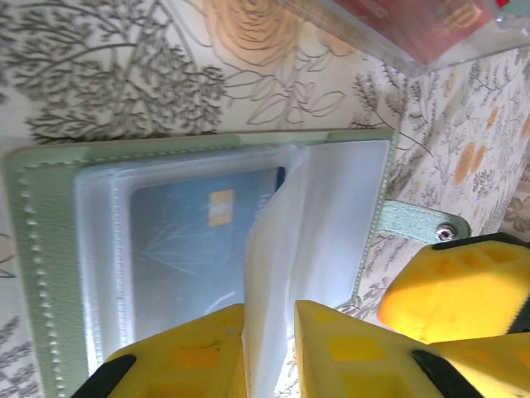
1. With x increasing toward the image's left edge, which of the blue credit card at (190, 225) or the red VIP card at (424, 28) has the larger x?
the blue credit card
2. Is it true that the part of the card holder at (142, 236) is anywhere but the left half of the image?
no
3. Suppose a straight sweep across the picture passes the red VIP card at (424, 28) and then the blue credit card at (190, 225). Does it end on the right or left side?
left
